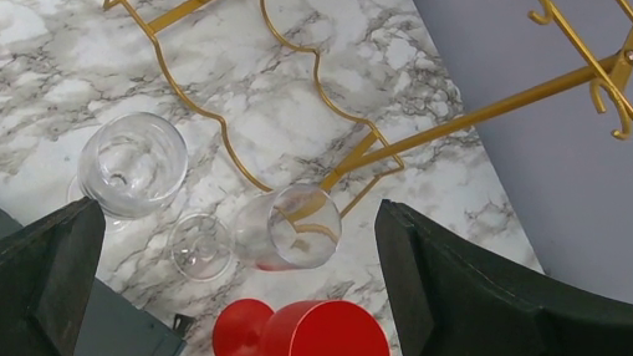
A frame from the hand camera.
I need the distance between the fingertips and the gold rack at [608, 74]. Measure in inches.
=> 10.0 in
